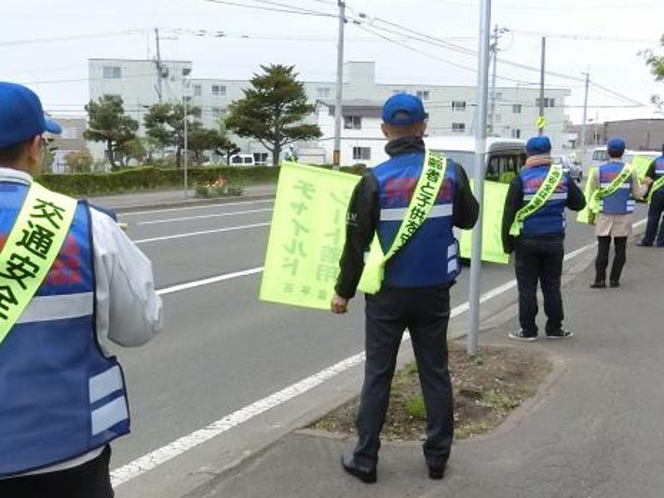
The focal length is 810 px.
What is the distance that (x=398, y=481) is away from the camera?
417 centimetres

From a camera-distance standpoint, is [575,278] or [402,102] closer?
[402,102]

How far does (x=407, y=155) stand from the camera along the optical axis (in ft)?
13.6

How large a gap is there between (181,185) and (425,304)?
31.5m

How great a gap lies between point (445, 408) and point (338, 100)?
1238 inches

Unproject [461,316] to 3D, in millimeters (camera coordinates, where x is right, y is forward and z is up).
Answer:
(1421, 9008, -749)

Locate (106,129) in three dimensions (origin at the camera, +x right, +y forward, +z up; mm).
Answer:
(-14648, 52363, 7775)

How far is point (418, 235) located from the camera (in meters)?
4.07

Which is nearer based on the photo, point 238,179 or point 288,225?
point 288,225

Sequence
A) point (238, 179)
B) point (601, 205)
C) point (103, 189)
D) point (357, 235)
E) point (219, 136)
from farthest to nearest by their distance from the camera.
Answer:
point (219, 136) > point (238, 179) > point (103, 189) > point (601, 205) > point (357, 235)

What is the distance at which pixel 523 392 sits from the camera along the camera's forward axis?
565cm

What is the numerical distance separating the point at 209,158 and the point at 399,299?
59511 mm

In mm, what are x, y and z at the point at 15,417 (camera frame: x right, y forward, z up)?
(-794, 1977, -421)

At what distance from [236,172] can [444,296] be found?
33801 millimetres

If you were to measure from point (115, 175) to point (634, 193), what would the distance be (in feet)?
78.6

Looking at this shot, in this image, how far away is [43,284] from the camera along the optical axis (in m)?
2.00

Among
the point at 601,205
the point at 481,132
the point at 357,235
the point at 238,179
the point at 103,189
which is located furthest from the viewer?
the point at 238,179

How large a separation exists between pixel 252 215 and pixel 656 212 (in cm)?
1157

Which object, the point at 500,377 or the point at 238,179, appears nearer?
the point at 500,377

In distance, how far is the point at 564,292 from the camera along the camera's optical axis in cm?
1010

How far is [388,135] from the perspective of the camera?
4225 mm

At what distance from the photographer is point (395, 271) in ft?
13.5

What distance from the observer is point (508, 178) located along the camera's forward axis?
49.0 ft
